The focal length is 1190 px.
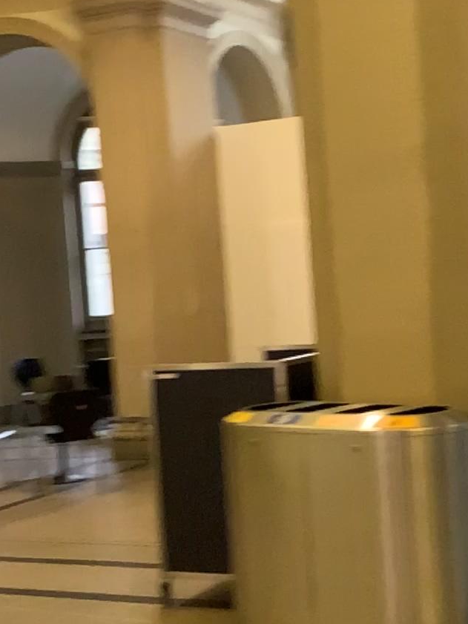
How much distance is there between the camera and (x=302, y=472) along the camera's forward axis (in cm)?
461

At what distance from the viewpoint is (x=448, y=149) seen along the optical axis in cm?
489

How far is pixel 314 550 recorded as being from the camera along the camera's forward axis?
4598 millimetres

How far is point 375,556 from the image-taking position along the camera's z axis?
172 inches

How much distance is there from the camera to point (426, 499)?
4321 mm
